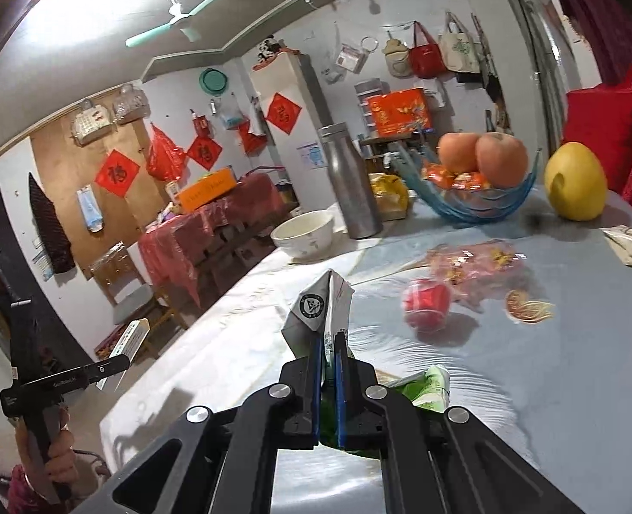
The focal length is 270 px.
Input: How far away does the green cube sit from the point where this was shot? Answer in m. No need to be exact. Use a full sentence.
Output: No green cube in view, so I can't say.
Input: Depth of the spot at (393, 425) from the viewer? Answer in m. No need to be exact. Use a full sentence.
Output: From the lens, the spot at (393, 425) is about 0.06 metres away.
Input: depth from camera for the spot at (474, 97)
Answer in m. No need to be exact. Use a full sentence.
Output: The spot at (474, 97) sits 1.57 metres from the camera.
